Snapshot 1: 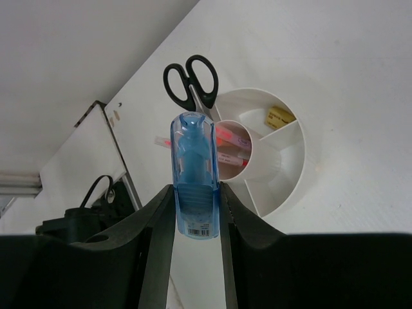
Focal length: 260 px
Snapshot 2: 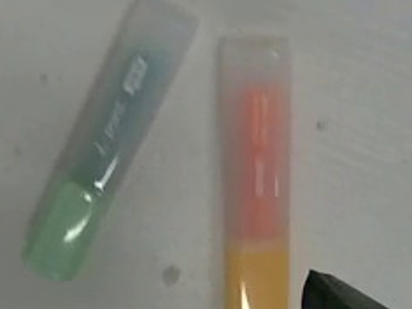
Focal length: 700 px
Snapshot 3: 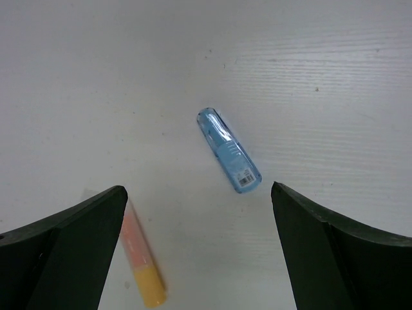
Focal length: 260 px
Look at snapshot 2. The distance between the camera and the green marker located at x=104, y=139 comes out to 258 mm.
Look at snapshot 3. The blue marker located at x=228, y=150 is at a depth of 235 mm.
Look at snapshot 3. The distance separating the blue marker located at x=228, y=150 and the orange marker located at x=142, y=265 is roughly 150 mm.
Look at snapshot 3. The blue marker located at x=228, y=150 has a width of 25 mm.
